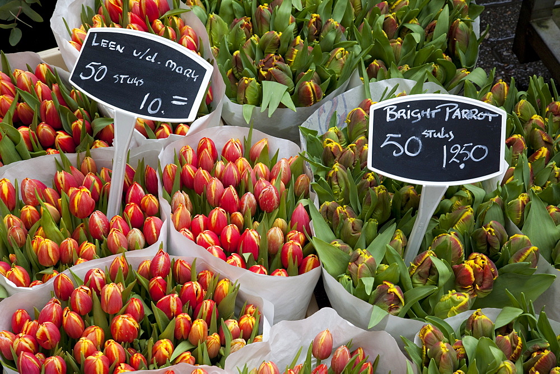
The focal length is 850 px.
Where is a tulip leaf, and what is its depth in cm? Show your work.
Location: (514, 289)
Opposite edges: (474, 302), (555, 276)
Apparent span = sqrt((555 - 474)^2 + (302 - 276)^2) = 85 px
Physical span: about 12.0 cm
Depth = focal length * physical span / apparent span = 850 * 12.0 / 85 = 120.0 cm
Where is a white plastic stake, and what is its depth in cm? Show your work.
Location: (120, 160)
Opposite edges: (109, 219), (125, 113)
Apparent span = sqrt((125 - 109)^2 + (219 - 113)^2) = 107 px
Physical span: about 15.5 cm
Depth = focal length * physical span / apparent span = 850 * 15.5 / 107 = 123.1 cm
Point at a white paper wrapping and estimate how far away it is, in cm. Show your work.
Location: (252, 282)
Opposite edges: (196, 132), (285, 319)
Apparent span = sqrt((285 - 196)^2 + (319 - 132)^2) = 207 px
Physical span: about 30.7 cm
Depth = focal length * physical span / apparent span = 850 * 30.7 / 207 = 126.1 cm
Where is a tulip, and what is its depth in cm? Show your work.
Location: (476, 275)
Opposite edges: (457, 286), (494, 264)
Apparent span = sqrt((494 - 457)^2 + (286 - 264)^2) = 43 px
Physical span: about 6.1 cm
Depth = focal length * physical span / apparent span = 850 * 6.1 / 43 = 120.6 cm
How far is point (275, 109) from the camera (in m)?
1.427
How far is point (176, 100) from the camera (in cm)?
120.3
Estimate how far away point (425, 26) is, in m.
1.615
